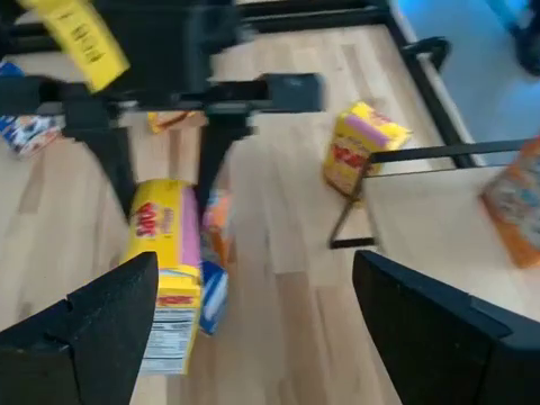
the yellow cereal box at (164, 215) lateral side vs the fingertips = left
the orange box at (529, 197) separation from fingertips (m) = 0.266
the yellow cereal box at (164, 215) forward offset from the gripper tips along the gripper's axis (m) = 0.087
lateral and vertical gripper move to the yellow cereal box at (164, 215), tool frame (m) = left: 0.043; down: 0.020
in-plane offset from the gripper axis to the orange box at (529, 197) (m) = right: 0.213; down: 0.034
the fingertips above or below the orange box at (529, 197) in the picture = below
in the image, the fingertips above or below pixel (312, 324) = above
